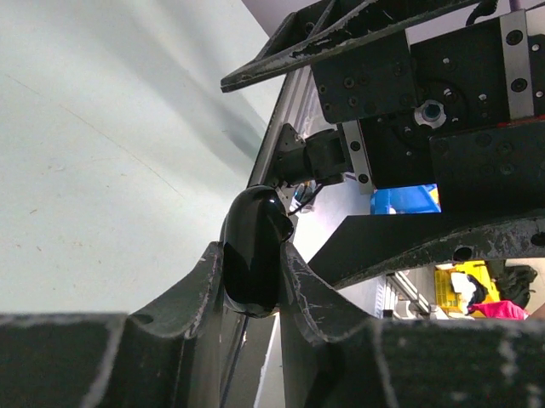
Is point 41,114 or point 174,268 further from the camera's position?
point 174,268

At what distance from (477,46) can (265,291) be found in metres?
0.148

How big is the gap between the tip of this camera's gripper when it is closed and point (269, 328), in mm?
465

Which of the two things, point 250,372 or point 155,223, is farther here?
point 250,372

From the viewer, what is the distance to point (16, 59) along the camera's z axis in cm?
36.7

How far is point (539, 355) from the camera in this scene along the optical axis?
33mm

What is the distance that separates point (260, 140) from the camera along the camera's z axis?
663 millimetres

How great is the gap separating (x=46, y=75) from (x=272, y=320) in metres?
0.455

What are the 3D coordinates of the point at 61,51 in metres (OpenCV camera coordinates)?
(-0.240, -0.174, 0.406)

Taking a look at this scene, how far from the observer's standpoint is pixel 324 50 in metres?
0.143

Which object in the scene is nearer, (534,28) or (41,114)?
(534,28)

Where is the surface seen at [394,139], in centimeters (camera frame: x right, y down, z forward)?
(6.9, -3.6, 20.9)

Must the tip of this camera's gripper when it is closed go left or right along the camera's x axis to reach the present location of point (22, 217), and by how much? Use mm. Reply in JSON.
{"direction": "left", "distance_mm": 236}

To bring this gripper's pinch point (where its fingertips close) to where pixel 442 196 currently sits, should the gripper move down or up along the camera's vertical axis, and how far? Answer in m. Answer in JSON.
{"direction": "up", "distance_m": 0.023}

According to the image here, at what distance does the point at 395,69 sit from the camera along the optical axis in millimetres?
178

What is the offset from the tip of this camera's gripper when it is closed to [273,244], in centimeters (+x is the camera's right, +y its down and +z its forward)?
(0.7, -0.4, -1.1)

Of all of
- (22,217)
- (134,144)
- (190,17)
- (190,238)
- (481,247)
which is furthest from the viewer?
(190,17)

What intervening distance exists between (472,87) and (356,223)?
8.7cm

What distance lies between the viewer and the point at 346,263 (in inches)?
6.77

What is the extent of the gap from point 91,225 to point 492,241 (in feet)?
1.228

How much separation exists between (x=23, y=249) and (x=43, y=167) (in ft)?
0.284

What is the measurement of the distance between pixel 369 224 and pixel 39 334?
0.178 meters

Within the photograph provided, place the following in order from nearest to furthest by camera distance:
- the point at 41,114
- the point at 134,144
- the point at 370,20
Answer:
the point at 370,20
the point at 41,114
the point at 134,144

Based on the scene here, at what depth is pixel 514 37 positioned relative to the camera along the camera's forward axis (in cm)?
16.1

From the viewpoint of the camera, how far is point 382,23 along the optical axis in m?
0.147

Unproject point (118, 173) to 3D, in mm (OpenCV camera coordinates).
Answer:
(-184, -36, 432)

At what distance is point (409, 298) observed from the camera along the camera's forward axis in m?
1.016
